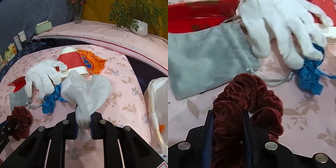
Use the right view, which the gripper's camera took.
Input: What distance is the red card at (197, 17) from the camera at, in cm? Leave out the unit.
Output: 19.2
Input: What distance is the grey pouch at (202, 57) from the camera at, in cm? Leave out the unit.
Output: 16.9
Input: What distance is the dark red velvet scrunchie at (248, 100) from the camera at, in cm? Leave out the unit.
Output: 13.3
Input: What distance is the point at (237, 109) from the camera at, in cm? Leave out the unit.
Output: 12.1
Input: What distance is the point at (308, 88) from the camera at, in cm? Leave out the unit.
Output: 18.0
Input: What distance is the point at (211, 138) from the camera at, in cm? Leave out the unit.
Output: 9.6
